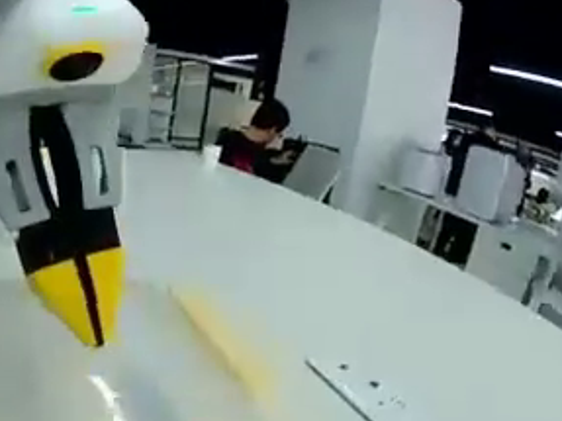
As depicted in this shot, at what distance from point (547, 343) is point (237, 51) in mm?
6143

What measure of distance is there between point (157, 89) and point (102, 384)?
6.04m

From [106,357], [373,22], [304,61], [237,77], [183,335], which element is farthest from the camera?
[237,77]

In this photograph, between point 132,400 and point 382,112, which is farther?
point 382,112

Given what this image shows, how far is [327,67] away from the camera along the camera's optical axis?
3357 millimetres

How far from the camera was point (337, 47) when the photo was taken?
3268 millimetres

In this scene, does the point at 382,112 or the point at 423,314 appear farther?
the point at 382,112

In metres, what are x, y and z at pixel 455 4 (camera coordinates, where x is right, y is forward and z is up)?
(1.760, 3.441, 2.077)

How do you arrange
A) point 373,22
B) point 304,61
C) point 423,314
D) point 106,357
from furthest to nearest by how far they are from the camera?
point 304,61, point 373,22, point 423,314, point 106,357

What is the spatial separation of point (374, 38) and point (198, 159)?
6.504ft

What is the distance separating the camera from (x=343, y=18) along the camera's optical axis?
126.30 inches

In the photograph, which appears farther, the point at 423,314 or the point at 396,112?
the point at 396,112

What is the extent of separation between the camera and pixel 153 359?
319mm

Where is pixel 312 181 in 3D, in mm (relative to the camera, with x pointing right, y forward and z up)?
(143, 1872, 135)

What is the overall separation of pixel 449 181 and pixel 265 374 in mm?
2753

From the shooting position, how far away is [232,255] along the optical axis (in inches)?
24.48

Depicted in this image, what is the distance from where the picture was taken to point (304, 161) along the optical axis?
204.3 cm

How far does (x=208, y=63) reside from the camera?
20.536ft

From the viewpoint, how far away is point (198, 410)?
269 millimetres

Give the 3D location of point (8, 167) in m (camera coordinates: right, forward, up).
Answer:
(-0.122, 0.162, 0.027)

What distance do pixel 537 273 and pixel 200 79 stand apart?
17.753ft

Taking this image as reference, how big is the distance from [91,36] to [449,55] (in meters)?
4.04

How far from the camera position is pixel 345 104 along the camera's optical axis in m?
3.18
